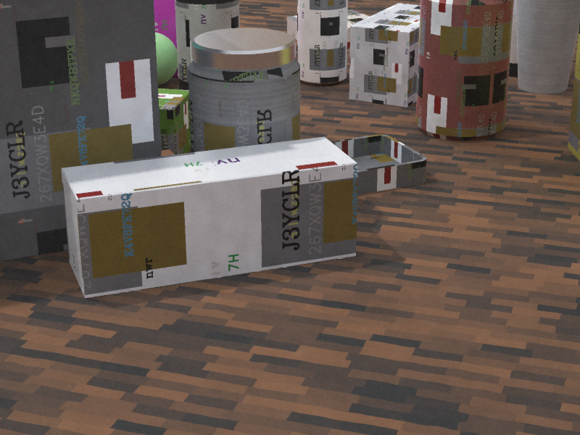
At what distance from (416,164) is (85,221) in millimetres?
312

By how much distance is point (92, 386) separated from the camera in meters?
0.624

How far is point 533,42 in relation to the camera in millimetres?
1139

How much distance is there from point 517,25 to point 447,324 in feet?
1.814

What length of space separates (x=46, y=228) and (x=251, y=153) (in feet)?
0.502

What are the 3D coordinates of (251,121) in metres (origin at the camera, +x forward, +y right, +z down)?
(0.787, -0.027, -0.068)

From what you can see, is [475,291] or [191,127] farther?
[191,127]

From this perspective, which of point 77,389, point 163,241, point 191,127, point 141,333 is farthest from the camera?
point 191,127

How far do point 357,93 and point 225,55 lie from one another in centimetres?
37.8

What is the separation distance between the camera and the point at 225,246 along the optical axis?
74.5cm

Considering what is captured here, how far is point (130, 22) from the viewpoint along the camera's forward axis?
0.756 m

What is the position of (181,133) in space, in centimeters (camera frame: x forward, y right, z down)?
(96.6, -9.4, -7.3)

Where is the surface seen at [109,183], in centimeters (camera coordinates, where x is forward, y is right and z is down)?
(72.3, -11.6, -2.2)

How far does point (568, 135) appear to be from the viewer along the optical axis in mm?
1032

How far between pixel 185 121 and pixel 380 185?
0.189 metres

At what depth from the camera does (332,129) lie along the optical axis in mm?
1052

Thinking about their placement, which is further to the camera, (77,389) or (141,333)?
(141,333)

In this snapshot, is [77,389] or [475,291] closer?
[77,389]

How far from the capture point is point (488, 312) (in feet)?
2.310

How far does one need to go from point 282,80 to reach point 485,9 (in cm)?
26.4

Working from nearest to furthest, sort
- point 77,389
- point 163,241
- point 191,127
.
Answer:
point 77,389 → point 163,241 → point 191,127

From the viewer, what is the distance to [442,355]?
0.654 m

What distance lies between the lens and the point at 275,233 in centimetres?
75.5
